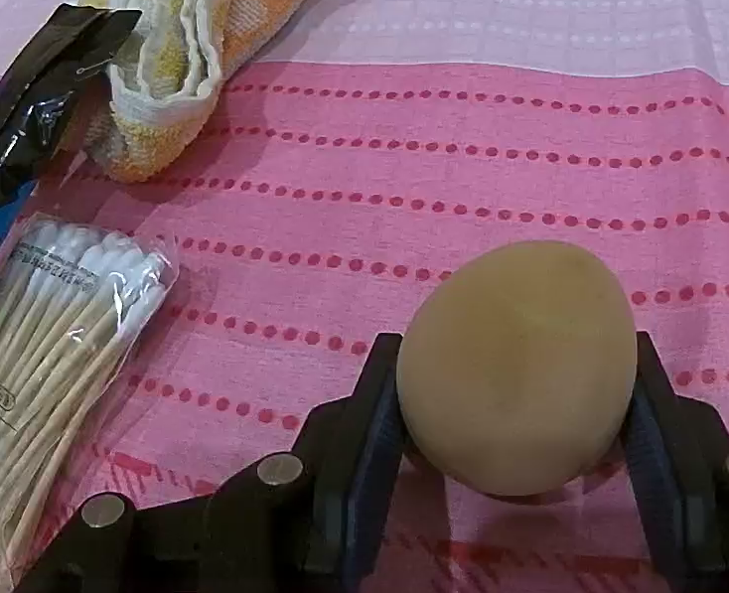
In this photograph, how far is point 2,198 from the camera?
0.136 meters

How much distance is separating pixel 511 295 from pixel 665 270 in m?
0.059

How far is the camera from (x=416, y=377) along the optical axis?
9.8 cm

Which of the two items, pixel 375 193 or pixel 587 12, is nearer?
pixel 375 193

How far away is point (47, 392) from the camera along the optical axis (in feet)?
0.427

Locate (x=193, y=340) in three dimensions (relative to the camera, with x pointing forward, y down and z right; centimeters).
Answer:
(14.8, 1.2, -4.3)

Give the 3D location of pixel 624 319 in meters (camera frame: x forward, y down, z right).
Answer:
(0.092, 0.004, 0.041)

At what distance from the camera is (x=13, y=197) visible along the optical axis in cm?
13.8

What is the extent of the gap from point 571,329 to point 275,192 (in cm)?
10.2

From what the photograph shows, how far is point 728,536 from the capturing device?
0.064 meters

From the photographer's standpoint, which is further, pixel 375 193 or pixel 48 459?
pixel 375 193

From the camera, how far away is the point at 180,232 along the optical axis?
0.167m

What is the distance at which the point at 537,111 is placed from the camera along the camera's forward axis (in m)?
0.162

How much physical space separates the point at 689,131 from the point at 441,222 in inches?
2.91

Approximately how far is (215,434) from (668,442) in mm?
95

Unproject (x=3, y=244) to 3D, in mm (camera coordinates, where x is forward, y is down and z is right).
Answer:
(146, -9, -100)

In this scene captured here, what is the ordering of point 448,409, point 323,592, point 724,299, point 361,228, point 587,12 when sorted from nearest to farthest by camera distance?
point 323,592 < point 448,409 < point 724,299 < point 361,228 < point 587,12

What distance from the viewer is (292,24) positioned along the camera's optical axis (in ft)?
0.681

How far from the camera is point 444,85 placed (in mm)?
175

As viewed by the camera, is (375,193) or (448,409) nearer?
(448,409)

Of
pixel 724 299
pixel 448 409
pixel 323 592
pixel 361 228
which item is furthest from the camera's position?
pixel 361 228

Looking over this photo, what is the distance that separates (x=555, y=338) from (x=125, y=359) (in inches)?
4.27

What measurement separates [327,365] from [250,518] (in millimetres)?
63
